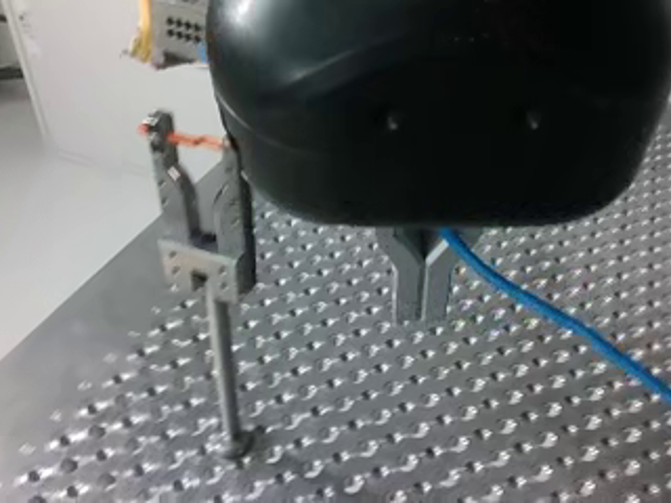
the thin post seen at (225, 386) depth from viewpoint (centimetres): 27.5
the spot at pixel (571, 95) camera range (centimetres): 7.8
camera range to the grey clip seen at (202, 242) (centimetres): 22.5
